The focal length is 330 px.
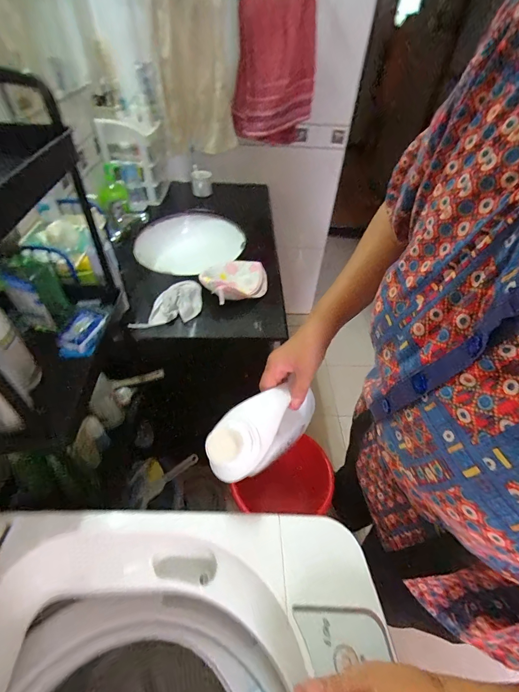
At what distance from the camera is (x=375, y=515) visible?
1.619 feet

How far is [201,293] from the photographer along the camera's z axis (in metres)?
0.852

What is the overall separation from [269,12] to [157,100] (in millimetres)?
511

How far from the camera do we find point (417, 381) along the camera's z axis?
262 millimetres

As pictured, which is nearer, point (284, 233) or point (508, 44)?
point (508, 44)

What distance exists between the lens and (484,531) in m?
0.219

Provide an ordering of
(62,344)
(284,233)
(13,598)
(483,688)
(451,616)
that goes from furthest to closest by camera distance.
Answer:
(284,233)
(62,344)
(451,616)
(13,598)
(483,688)

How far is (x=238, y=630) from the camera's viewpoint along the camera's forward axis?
376 millimetres

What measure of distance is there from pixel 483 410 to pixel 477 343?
1.69 inches

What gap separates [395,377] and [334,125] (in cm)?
130.7

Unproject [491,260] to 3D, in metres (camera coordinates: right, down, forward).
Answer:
(0.148, -0.054, 0.210)

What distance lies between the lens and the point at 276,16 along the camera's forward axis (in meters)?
0.940

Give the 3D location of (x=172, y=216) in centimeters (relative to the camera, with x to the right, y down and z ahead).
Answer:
(-33.3, -49.8, 126.6)

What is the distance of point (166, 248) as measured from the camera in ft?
3.987

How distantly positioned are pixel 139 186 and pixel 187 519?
1.263 m

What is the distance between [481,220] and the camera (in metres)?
0.217

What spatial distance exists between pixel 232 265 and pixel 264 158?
69.1 centimetres

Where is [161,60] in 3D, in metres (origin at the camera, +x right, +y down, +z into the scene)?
(-0.288, -0.840, 0.970)

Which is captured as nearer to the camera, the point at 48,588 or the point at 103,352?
the point at 48,588

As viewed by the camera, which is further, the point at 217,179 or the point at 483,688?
the point at 217,179

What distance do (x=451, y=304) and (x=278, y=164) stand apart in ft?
4.631

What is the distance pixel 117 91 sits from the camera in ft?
3.895

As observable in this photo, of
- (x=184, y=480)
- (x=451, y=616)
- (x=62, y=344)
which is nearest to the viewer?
(x=451, y=616)
